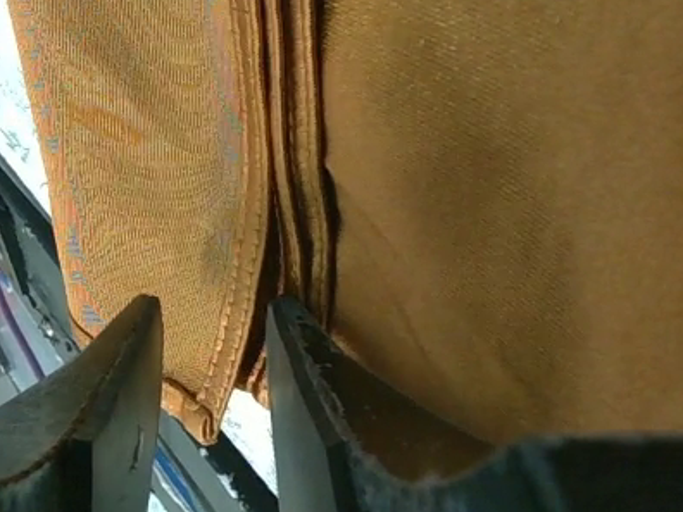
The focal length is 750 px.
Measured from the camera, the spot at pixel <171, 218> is 6.0 in away.
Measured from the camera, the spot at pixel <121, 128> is 5.8 in away.
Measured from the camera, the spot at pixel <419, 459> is 3.0 in away.
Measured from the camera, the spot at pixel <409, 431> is 3.3 in away.
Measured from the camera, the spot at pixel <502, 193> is 3.7 in away.
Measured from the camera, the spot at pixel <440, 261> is 4.3 in away.
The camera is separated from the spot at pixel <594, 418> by 3.9 in.
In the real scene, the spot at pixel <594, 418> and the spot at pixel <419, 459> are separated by 1.3 in, point to point.
